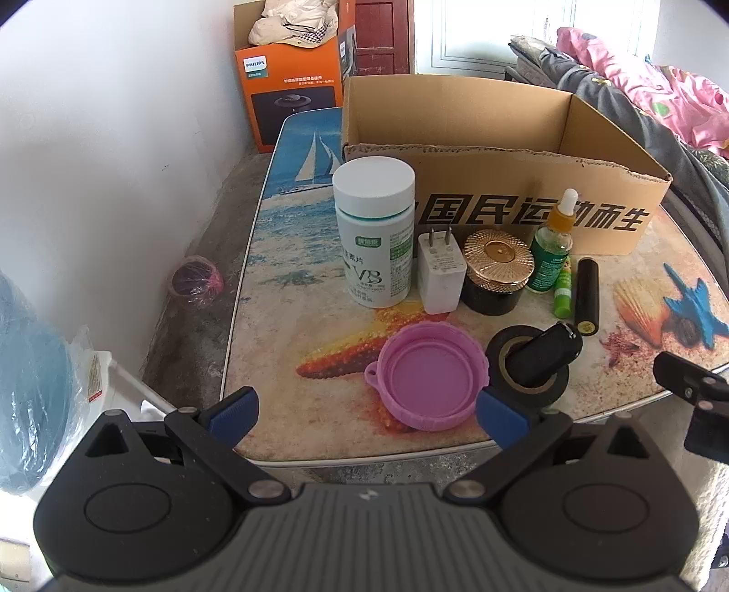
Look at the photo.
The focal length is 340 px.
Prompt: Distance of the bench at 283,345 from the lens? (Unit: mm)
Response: Roughly 254 mm

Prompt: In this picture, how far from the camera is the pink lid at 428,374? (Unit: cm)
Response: Roughly 22.9 cm

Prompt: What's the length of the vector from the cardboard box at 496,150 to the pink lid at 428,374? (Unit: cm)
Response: Roughly 16.5 cm

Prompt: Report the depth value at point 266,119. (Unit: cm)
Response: Roughly 124.7 cm

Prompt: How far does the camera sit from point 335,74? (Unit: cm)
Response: Roughly 106.2 cm

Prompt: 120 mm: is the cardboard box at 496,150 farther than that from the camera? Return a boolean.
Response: True

